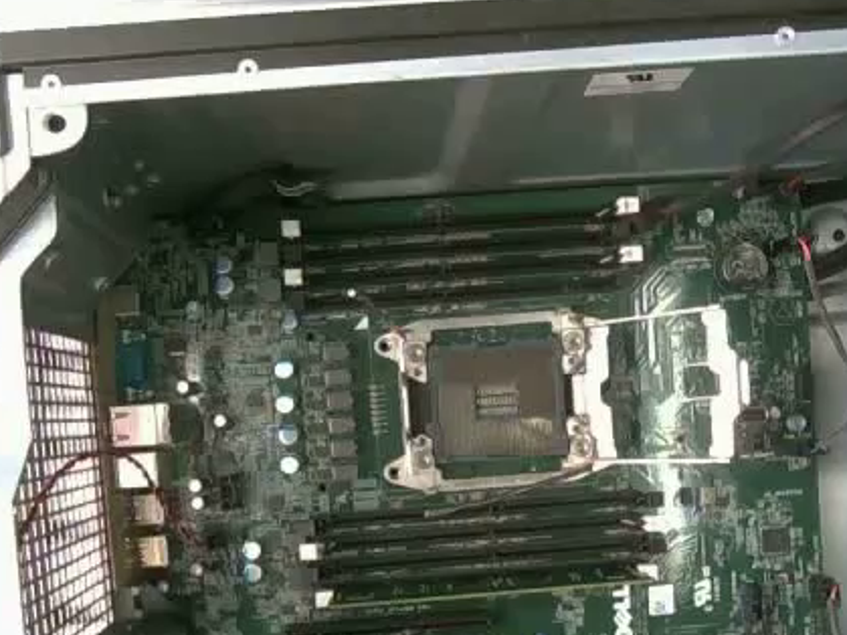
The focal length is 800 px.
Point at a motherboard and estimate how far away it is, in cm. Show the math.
Position in the image: (504, 423)
Opposite edges: (124, 520), (814, 481)
Size in the image = √((814 − 124)² + (520 − 481)²) = 691 px
Real size ≈ 30.4 cm
Distance from the camera = focal length × real size ÷ size in the image = 800 × 30.4 ÷ 691 = 35.2 cm
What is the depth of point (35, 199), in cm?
21.1
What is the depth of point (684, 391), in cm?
35.1
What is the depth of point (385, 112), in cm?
25.1
